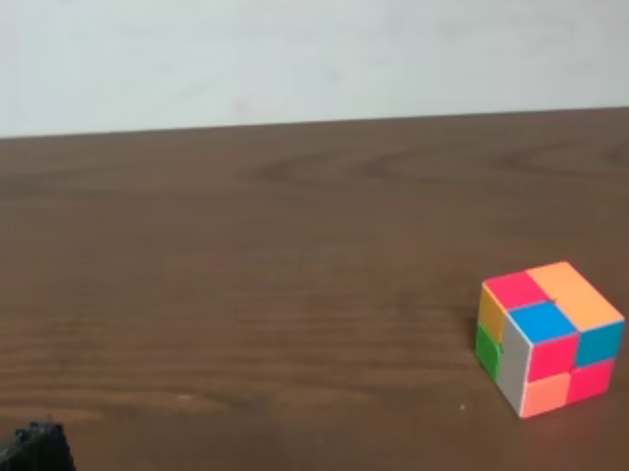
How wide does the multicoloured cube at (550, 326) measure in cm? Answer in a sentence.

For the multicoloured cube at (550, 326), the width is 7.6 cm.

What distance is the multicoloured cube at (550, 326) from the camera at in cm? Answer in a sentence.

The estimated depth of the multicoloured cube at (550, 326) from the camera is 29.1 cm.

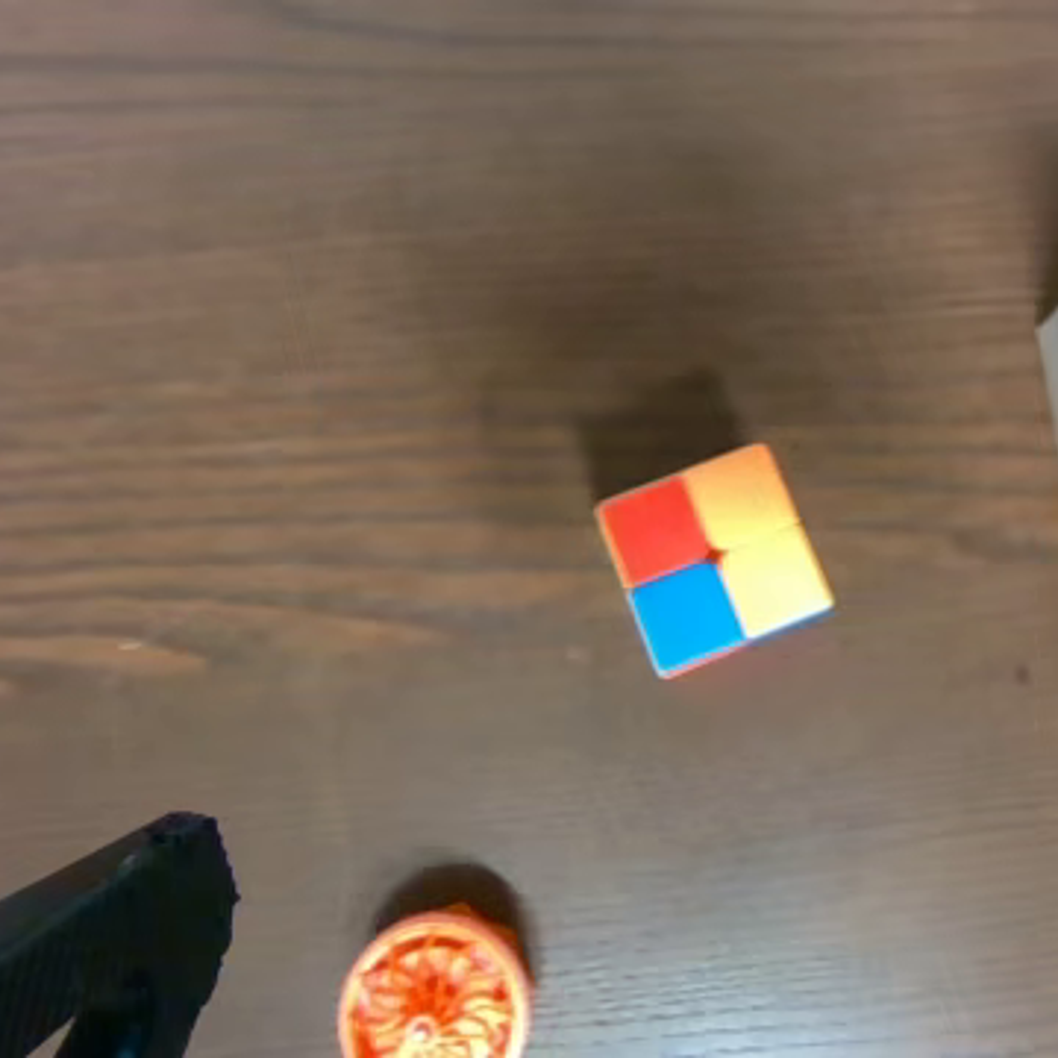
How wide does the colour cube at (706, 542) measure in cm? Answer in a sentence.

For the colour cube at (706, 542), the width is 5.0 cm.

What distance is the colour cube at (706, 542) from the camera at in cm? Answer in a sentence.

The estimated depth of the colour cube at (706, 542) from the camera is 25.6 cm.

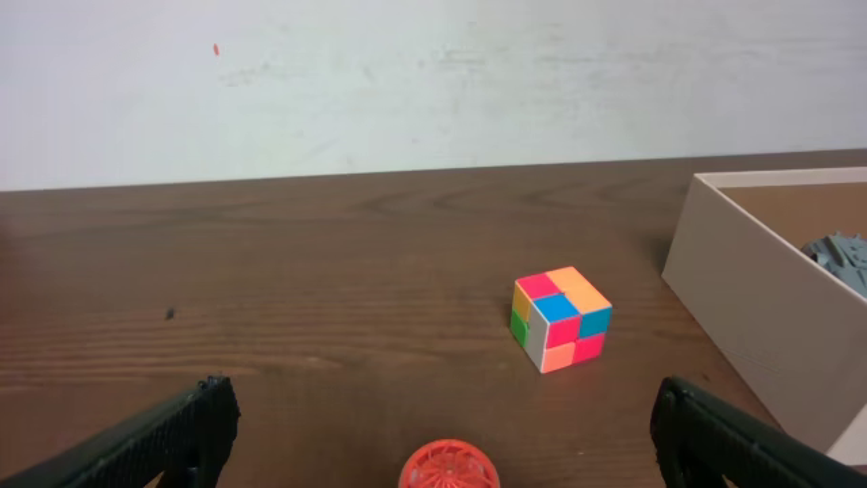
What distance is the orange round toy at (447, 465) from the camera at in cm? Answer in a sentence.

The estimated depth of the orange round toy at (447, 465) from the camera is 22.9 cm.

